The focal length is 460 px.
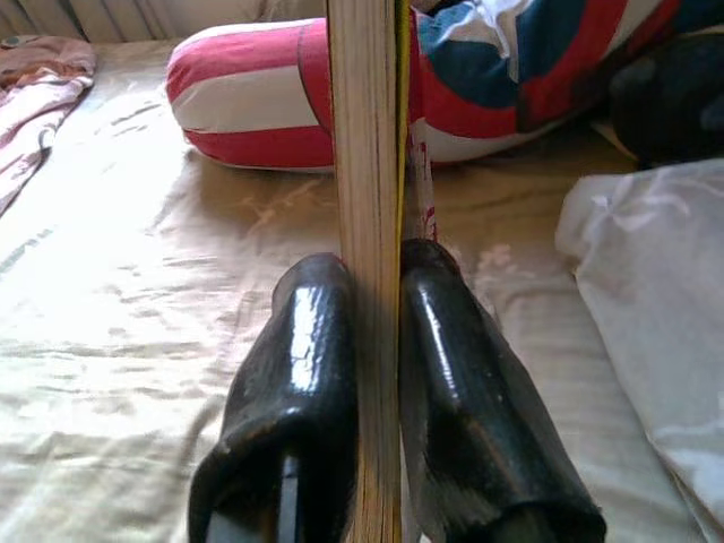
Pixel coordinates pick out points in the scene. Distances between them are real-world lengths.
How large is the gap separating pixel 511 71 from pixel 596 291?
28.8cm

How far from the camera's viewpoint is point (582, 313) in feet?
1.511

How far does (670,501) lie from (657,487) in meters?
0.011

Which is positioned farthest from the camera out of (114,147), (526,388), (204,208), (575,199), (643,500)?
(114,147)

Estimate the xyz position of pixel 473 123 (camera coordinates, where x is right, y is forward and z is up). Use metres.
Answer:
(0.150, 0.570, 0.186)

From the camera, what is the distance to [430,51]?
0.540 m

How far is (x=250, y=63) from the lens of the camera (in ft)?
1.964

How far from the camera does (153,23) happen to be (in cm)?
129.5

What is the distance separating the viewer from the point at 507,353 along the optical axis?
2.65 inches

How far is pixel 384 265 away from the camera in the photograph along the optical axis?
8.2 centimetres

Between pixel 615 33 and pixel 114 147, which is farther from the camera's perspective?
pixel 114 147

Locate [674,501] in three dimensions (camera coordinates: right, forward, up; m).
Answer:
(0.232, 0.325, -0.167)

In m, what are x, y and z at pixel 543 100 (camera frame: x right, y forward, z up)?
(0.240, 0.568, 0.216)

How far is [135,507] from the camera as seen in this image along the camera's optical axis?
0.371 metres

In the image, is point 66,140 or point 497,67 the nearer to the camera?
point 497,67

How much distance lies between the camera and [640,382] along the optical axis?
1.174 ft

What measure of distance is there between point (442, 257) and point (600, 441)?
14.29 inches

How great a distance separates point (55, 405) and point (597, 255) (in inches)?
22.07

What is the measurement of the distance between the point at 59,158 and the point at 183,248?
41.1 cm

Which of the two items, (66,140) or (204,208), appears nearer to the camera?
(204,208)

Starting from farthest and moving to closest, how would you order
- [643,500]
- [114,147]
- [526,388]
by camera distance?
[114,147] → [643,500] → [526,388]

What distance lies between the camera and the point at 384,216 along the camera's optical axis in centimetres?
8.1

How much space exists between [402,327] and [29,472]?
469 millimetres
